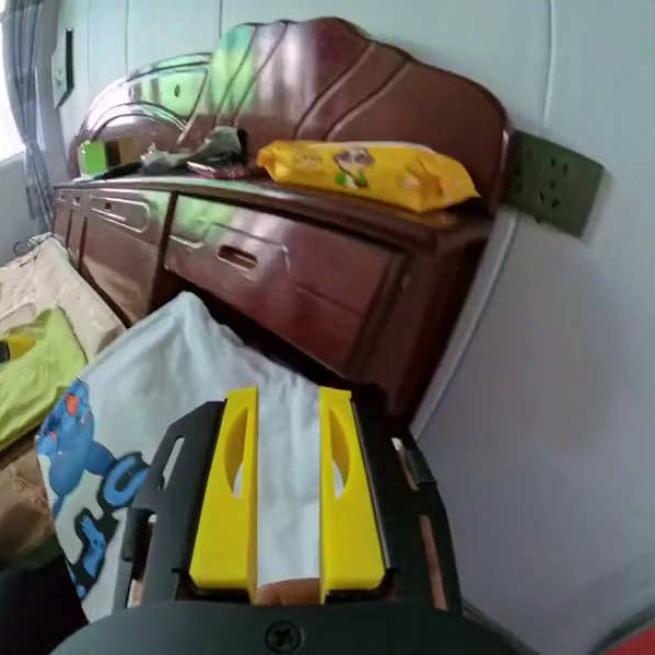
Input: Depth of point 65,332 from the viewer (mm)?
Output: 684
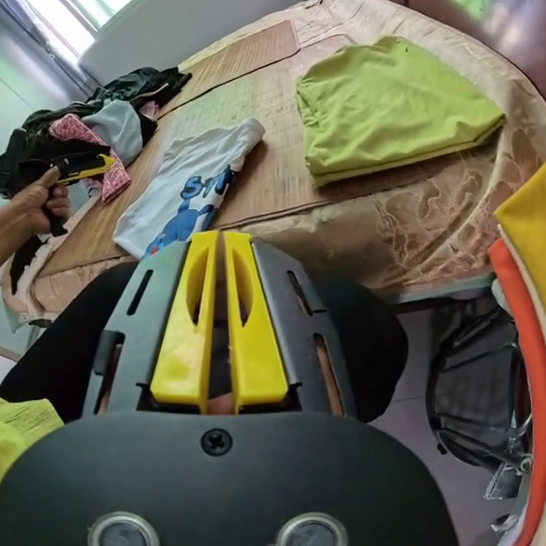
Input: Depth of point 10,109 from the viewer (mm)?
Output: 1313
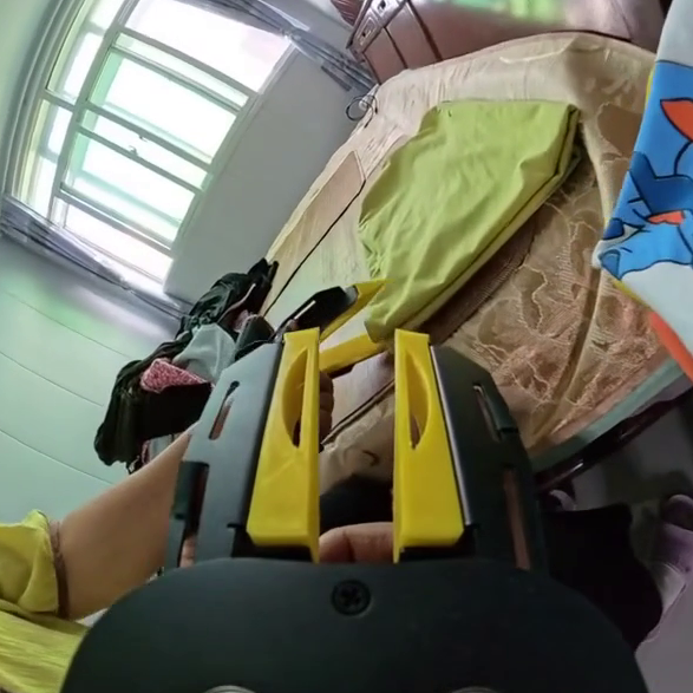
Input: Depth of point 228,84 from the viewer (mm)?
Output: 2006
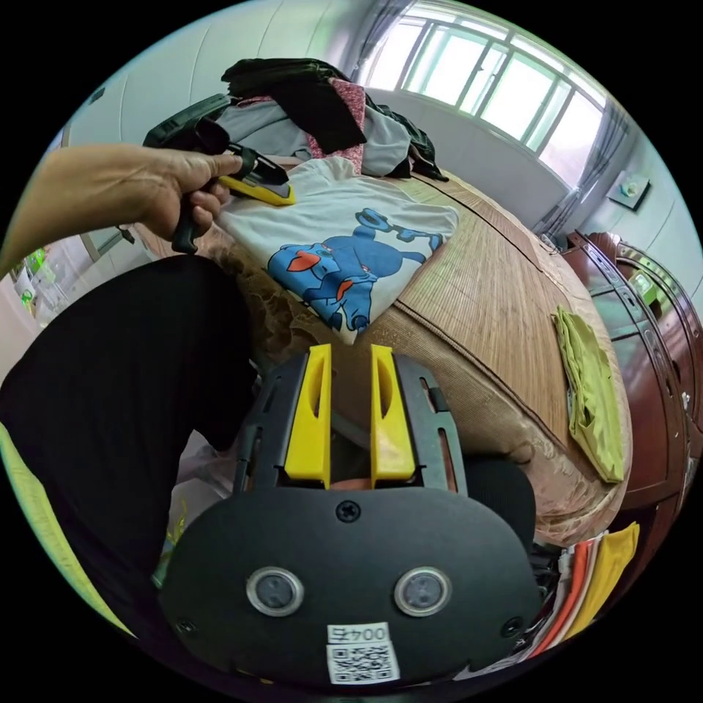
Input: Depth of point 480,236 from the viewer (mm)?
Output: 479
